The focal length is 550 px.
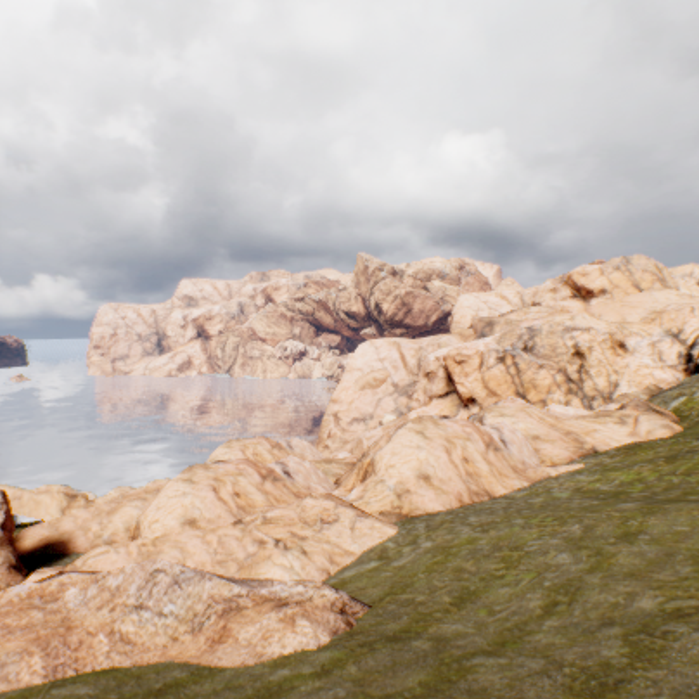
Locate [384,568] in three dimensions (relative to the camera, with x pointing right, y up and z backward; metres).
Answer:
(1.40, -9.56, -24.28)

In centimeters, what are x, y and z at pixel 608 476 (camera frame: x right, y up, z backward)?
(1599, -808, -3661)

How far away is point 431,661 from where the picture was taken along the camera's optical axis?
13766 millimetres

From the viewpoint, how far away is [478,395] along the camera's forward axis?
7885 centimetres

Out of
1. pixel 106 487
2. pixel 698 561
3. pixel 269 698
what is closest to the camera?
pixel 269 698

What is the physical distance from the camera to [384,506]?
1335 inches

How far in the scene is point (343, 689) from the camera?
41.0 feet

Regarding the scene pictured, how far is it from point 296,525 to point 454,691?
17310 mm

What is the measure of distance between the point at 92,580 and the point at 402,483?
20.4 metres

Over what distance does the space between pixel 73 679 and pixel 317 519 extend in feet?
48.9

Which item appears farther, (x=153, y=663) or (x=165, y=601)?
(x=165, y=601)

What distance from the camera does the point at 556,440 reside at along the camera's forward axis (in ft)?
166

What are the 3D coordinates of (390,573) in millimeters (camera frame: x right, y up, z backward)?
(1568, -9437, -23448)

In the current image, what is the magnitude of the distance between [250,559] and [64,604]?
27.4ft

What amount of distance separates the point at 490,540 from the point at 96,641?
15.9 meters

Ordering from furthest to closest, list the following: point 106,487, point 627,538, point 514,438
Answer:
point 106,487 > point 514,438 > point 627,538

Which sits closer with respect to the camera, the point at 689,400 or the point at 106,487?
the point at 689,400

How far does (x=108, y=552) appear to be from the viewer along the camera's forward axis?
25.1 m

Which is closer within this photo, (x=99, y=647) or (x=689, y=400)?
(x=99, y=647)

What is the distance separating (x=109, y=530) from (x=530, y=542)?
32.6 m

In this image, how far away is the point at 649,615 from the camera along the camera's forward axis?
1472 cm

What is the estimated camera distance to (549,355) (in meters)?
75.9

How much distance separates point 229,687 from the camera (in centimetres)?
1361
